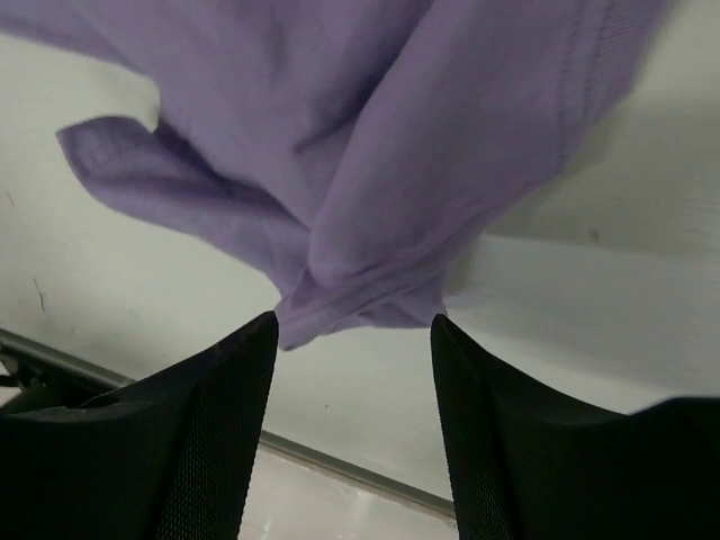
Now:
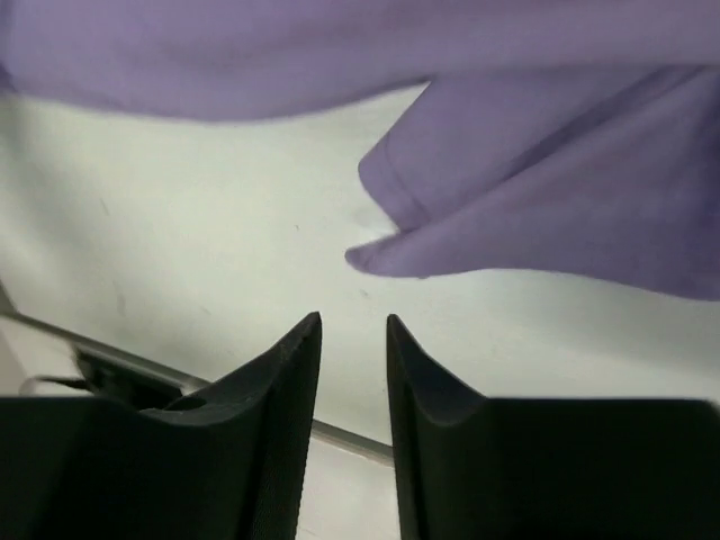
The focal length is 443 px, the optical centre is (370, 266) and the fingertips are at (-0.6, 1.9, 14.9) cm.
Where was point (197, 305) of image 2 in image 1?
[125, 308]
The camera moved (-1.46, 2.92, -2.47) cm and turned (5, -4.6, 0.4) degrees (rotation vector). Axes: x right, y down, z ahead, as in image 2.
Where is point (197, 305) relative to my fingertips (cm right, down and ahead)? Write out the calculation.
Same point in image 1: (125, 308)
Lens distortion: small
With the camera's turn undone = (125, 308) rotated by (-5, 4.6, -0.4) degrees = (167, 347)
Disparity in y = 347 − 305 = 42 px
Pixels from centre = 347 − 266 = 81 px
Depth = (focal length × move down − pixels from centre × move ahead) ÷ disparity = (443 × 2.92 − 81 × (-2.47)) ÷ 42 = (1293.56 − (-200.07)) ÷ 42 = 1493.63 ÷ 42 = 35.6 cm
Right of the camera = (x − centre x) × depth ÷ focal length = (197 − 370) × 35.6 ÷ 443 = -13.9 cm
Down from the camera = (y − centre y) × depth ÷ focal length = (305 − 266) × 35.6 ÷ 443 = 3.1 cm
From the fingertips = (right, down, depth) − fingertips = (-13.9, 3.1, 35.6) − (-0.6, 1.9, 14.9) = (-13.3, 1.2, 20.7) cm
Is that point where the fingertips would close? no
